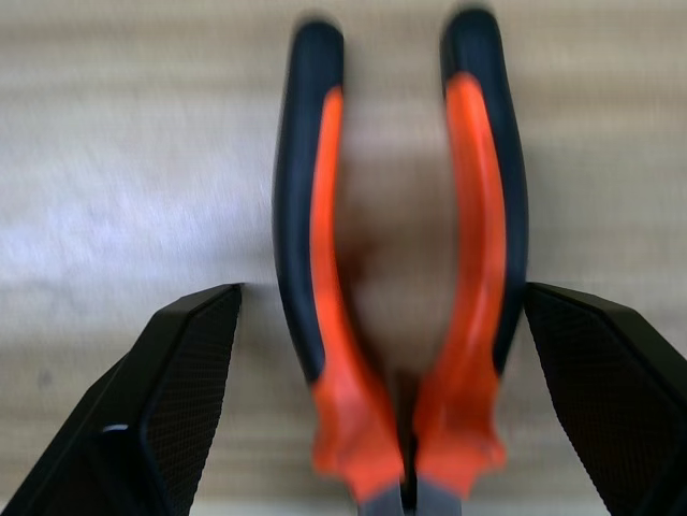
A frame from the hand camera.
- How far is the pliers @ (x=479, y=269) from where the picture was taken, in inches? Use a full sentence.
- Seen from the camera, the pliers @ (x=479, y=269) lies at a depth of 3.5 inches.
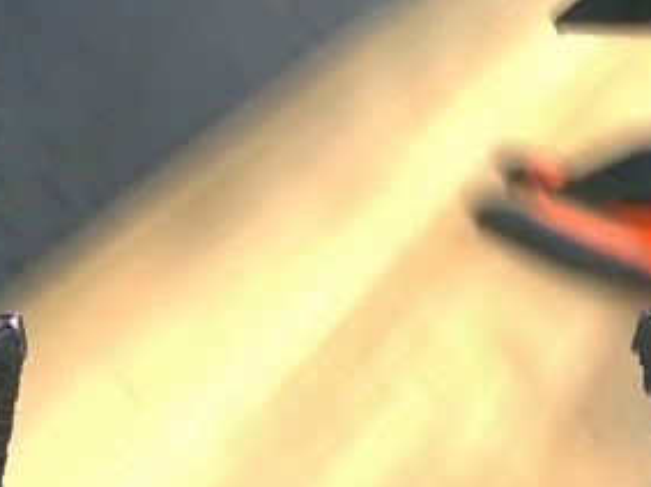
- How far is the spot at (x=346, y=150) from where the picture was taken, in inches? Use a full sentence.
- Seen from the camera, the spot at (x=346, y=150) lies at a depth of 16.6 inches.
